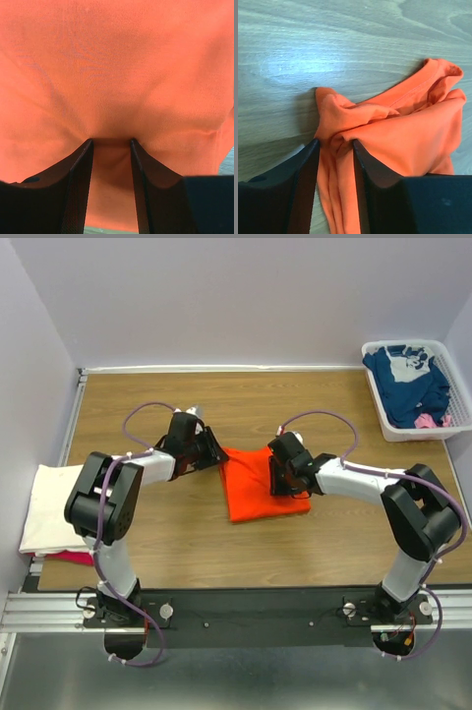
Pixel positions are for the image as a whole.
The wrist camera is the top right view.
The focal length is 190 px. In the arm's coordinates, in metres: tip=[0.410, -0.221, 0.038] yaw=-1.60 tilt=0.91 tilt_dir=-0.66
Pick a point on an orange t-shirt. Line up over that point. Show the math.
Orange t-shirt: pixel (405, 137)
Spot straight below the gripper: (334, 143)
Offset right in the image ≈ 0.070 m
Offset up in the image ≈ -0.004 m
Image right, in the arm's axes = (cos(yaw), sin(yaw)) = (cos(-1.60), sin(-1.60)) = (-0.029, -1.000)
Image up, in the arm's axes = (-sin(yaw), cos(yaw)) = (1.000, -0.029)
Move = offset right × image right + offset up × image up = 0.070 × (-0.029, -1.000) + (-0.004) × (1.000, -0.029) = (-0.006, -0.070) m
Goal = tip + move = (0.410, -0.221) + (-0.006, -0.070) = (0.404, -0.291) m
Length of the move = √((-0.006)² + (-0.070)²) = 0.070 m
Lined up already (within 0.02 m)? 0.070 ≥ 0.02, so no
